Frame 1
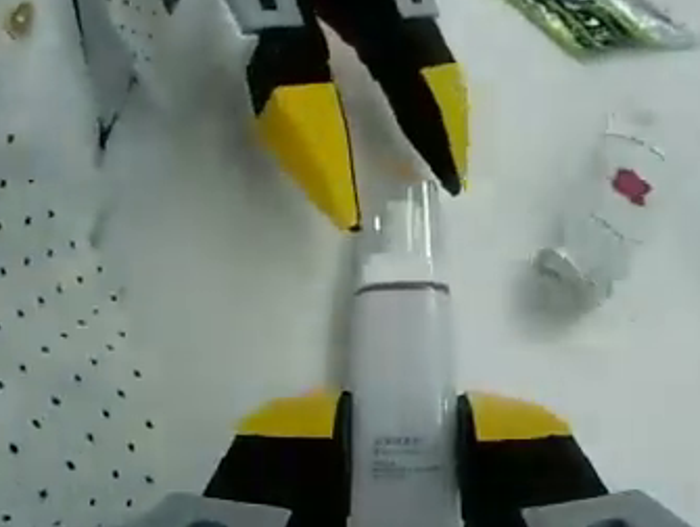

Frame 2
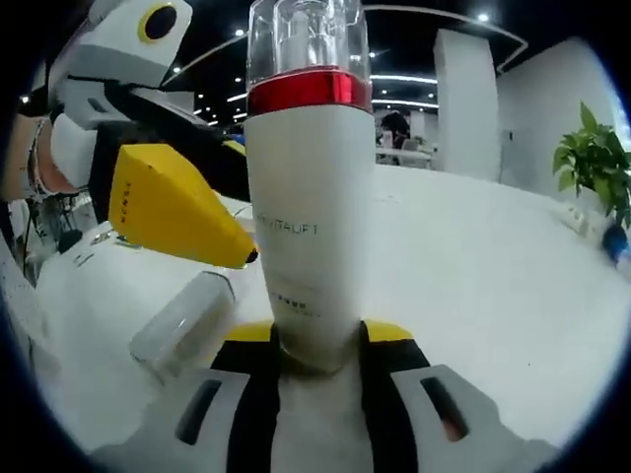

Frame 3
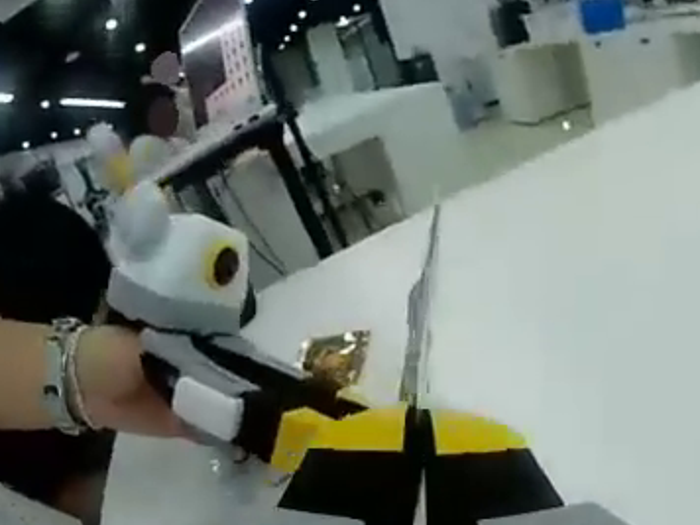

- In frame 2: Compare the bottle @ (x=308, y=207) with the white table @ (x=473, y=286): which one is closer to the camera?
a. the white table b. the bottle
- b.
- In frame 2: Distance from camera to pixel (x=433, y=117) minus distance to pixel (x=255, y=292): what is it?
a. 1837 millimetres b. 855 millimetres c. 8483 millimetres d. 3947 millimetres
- d.
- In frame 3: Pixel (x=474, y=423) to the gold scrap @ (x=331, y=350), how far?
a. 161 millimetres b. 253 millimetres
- b.
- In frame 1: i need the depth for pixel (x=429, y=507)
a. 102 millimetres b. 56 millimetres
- a.
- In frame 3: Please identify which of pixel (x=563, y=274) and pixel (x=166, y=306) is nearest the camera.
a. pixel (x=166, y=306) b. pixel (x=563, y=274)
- a.
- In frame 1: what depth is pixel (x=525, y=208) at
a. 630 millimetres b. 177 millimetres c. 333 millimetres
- b.
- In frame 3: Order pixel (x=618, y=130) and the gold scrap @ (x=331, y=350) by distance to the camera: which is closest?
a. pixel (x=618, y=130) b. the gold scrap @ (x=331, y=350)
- b.
